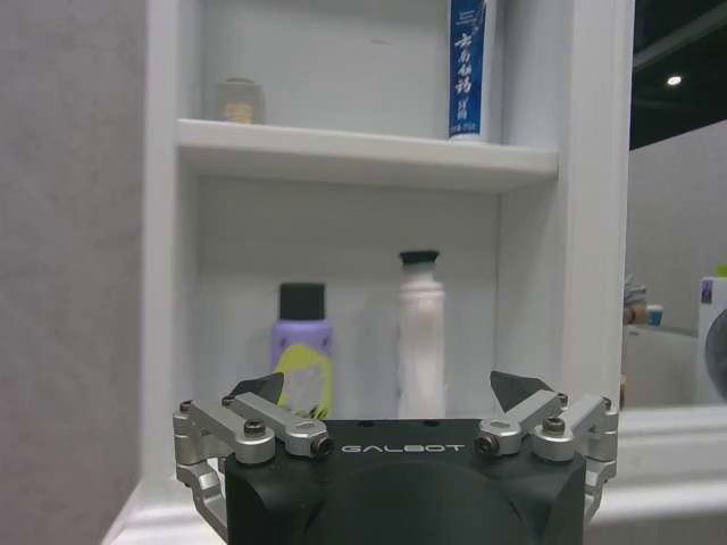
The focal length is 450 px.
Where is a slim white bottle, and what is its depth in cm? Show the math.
Pixel: (422, 340)
Endpoints: (399, 334), (444, 334)
Apparent size = 444 - 399 = 45 px
Real size ≈ 3.3 cm
Depth = focal length · real size / apparent size = 450 · 3.3 / 45 = 33.0 cm
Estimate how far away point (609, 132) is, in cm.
30.0
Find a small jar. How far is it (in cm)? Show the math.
Pixel: (236, 100)
Endpoints: (216, 98), (263, 103)
Apparent size = √((263 - 216)² + (103 - 98)²) = 47 px
Real size ≈ 3.3 cm
Depth = focal length · real size / apparent size = 450 · 3.3 / 47 = 31.6 cm
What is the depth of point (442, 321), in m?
0.33
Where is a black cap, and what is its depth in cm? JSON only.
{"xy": [302, 301], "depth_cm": 31.0}
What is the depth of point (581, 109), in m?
0.30
